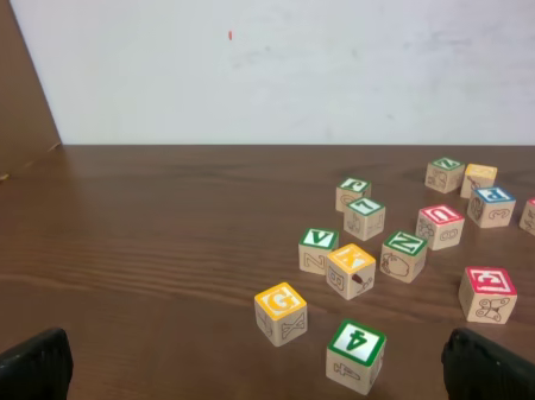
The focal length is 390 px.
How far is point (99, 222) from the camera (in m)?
0.470
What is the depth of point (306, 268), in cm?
35.8
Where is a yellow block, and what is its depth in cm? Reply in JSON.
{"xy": [279, 311], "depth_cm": 28.1}
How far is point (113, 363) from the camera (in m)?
0.289
